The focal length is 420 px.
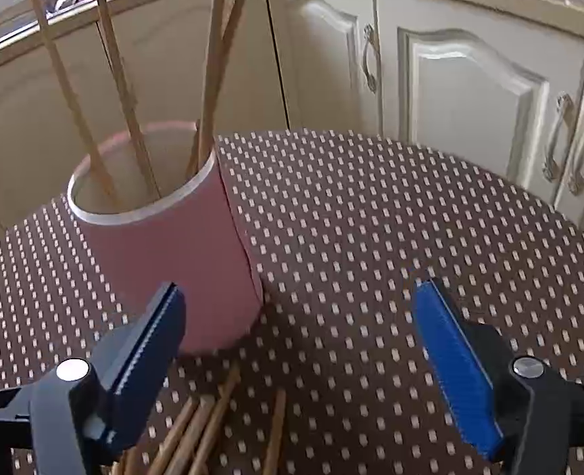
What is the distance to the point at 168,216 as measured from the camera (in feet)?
0.565

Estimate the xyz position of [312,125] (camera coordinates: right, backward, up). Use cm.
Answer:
(5.6, -111.2, 30.5)

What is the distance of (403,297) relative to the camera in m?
0.251

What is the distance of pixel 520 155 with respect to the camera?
57.8cm

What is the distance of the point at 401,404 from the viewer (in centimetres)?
20.2

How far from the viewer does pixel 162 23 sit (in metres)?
0.846

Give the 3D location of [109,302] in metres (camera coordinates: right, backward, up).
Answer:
(-0.130, -0.278, -0.050)

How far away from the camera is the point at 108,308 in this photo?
0.898ft

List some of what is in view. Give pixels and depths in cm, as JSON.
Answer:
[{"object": "dotted table", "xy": [433, 235], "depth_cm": 28.0}, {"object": "pink cup", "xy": [177, 255], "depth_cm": 18.6}]

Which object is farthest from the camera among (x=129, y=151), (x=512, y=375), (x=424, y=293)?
(x=129, y=151)

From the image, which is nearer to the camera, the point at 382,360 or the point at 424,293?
the point at 424,293

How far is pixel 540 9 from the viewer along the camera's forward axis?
1.319ft

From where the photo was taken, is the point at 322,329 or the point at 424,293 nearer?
the point at 424,293

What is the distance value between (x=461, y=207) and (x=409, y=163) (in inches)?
2.67

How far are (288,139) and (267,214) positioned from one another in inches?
4.05

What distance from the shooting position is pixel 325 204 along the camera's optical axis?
1.051ft

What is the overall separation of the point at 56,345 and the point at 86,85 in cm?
77.2

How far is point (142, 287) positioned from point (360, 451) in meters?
0.135
